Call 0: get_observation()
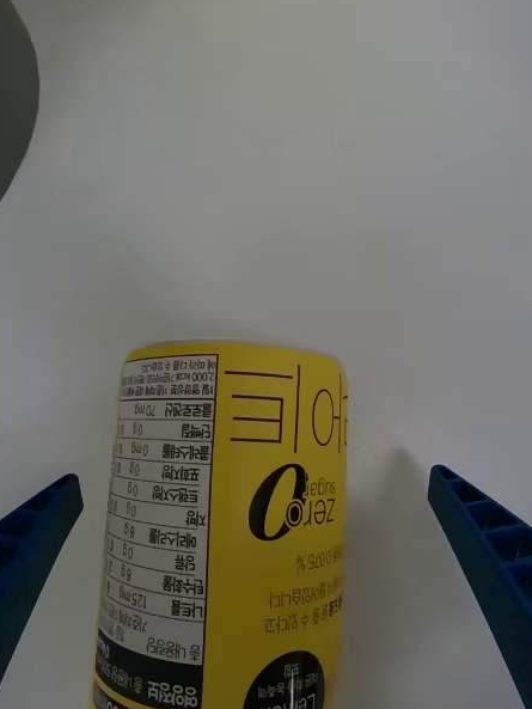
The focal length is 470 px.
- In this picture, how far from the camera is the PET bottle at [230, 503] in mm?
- Somewhere near 102 millimetres.
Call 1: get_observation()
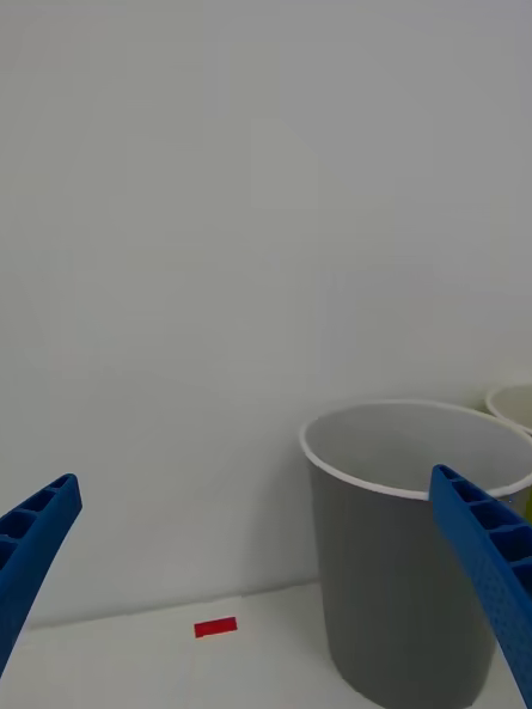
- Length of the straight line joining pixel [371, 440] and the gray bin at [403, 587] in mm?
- That's roughly 176 millimetres.
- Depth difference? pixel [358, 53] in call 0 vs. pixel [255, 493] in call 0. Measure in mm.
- About 85 millimetres further away.
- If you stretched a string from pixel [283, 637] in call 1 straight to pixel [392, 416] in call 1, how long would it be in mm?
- I'd say 261 millimetres.
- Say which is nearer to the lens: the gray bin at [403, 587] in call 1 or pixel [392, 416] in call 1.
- The gray bin at [403, 587] in call 1, it seems.
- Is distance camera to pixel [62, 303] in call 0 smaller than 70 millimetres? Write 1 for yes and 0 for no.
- 0
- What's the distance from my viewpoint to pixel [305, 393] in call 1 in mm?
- Looks like 517 millimetres.
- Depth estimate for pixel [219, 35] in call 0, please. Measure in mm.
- About 195 millimetres.
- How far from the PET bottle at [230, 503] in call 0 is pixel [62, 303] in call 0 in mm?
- I'd say 114 millimetres.
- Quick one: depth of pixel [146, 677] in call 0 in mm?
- The camera is 98 millimetres from pixel [146, 677] in call 0.
